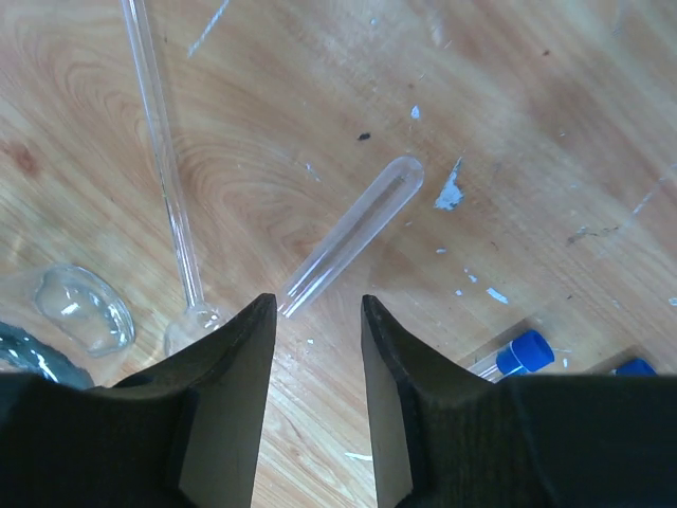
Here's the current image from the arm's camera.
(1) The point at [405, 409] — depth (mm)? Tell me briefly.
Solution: Close to 60 millimeters.
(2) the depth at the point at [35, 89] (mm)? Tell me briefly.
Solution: 155 millimeters.
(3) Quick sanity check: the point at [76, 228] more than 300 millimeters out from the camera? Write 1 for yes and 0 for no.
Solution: 0
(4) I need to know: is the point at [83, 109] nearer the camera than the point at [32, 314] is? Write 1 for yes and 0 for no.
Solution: 1
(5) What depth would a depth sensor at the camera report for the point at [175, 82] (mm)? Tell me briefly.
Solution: Roughly 140 millimeters.
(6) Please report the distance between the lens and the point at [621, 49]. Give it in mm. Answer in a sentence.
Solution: It's roughly 107 millimeters from the lens.
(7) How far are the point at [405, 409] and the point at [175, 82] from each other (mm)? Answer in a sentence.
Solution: It comes to 132 millimeters.
